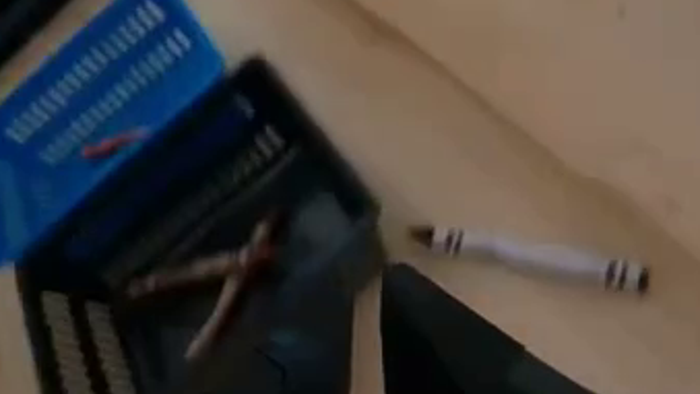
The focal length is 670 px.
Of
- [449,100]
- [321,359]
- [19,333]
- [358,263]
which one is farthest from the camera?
[19,333]

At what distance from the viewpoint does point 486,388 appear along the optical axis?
0.217 ft

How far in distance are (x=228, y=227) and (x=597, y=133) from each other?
0.172m

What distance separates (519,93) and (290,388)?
248 mm

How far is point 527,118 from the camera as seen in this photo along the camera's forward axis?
0.934ft

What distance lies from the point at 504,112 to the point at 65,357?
0.216 metres

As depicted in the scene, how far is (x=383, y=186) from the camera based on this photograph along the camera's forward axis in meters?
0.301

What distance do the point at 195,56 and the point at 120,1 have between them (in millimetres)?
53

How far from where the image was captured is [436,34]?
1.070ft

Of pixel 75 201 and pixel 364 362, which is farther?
pixel 75 201

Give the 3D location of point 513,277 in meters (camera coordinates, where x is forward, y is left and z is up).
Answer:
(0.258, -0.061, -0.030)

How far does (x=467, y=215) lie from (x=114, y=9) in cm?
22.9

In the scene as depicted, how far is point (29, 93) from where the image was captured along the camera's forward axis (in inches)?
14.67

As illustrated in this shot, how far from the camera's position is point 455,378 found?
6.8cm

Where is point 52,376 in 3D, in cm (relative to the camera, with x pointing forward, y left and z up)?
(27.1, 12.3, -7.4)

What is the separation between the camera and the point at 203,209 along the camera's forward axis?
13.01 inches

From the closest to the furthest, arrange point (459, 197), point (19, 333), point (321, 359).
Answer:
point (321, 359)
point (459, 197)
point (19, 333)

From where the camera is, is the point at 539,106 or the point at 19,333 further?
the point at 19,333

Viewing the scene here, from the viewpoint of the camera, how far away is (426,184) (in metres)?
0.292

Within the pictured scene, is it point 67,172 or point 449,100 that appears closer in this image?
point 449,100

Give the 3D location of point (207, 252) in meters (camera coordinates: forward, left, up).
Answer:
(0.326, 0.070, -0.027)

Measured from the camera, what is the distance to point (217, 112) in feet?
0.998
